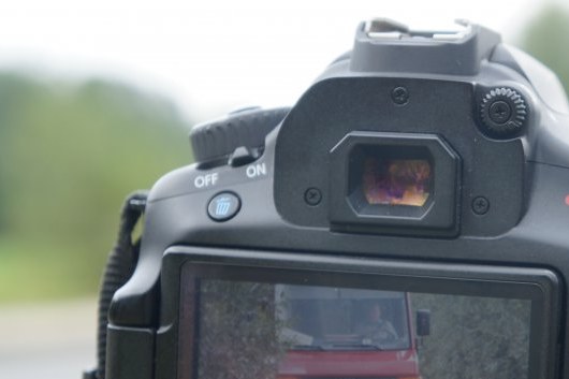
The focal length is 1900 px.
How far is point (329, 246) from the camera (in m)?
0.349
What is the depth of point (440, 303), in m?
0.342
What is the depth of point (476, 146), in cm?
34.4
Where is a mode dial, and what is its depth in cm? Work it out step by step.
Position in the image: (233, 134)
Edges: (193, 151), (290, 110)
Size in pixels = √((290 − 193)² + (151 − 110)²) = 105 px
Real size ≈ 2.0 cm
Distance = focal length × real size / size in pixels = 1900 × 2.0 / 105 = 36.2 cm
